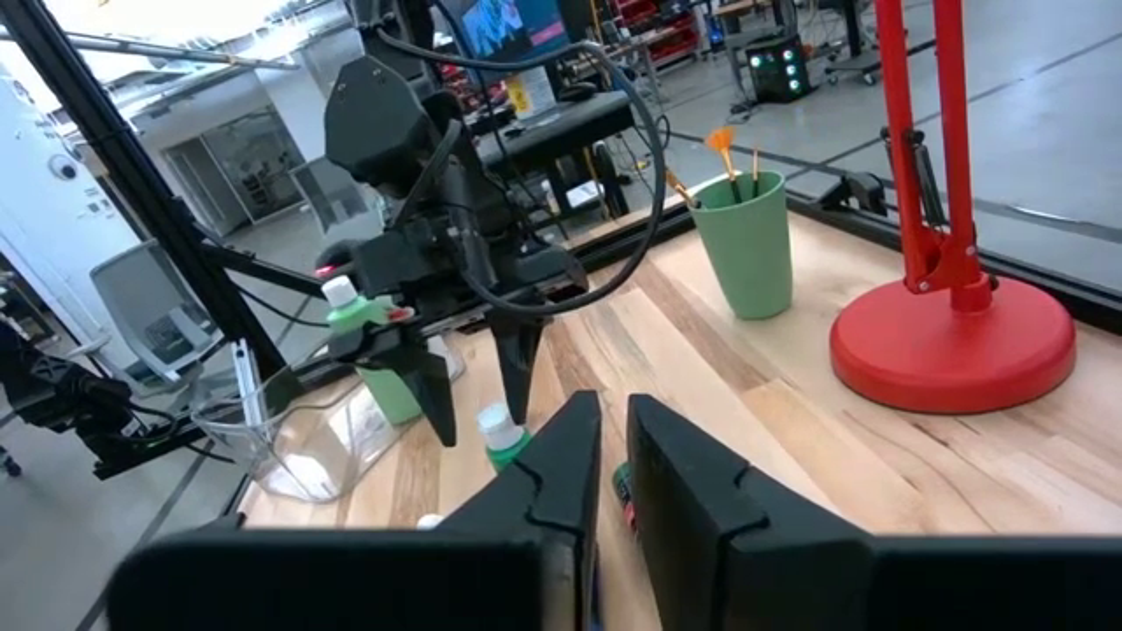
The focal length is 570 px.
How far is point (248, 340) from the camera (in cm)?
76.0
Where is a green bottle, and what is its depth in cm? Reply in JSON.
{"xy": [337, 286], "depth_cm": 56.0}
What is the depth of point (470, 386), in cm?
64.4
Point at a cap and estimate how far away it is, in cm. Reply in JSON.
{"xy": [500, 432], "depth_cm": 37.7}
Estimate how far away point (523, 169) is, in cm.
120.0
